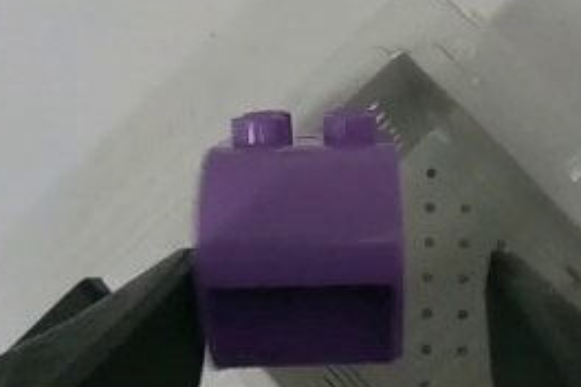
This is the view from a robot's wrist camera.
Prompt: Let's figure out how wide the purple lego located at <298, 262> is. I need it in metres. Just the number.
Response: 0.033

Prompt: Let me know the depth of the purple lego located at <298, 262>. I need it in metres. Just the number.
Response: 0.135

